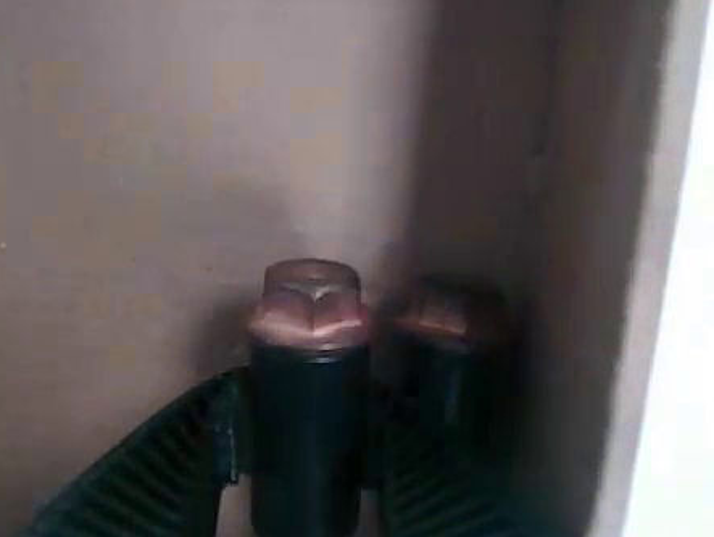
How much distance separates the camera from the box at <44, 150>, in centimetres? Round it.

14 cm.

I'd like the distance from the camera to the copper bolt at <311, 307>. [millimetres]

114 mm.

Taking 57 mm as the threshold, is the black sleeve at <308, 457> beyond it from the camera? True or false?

True.

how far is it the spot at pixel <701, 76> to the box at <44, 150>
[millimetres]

123 mm.

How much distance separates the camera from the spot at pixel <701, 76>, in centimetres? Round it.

13 cm.

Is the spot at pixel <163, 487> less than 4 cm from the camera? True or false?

False.

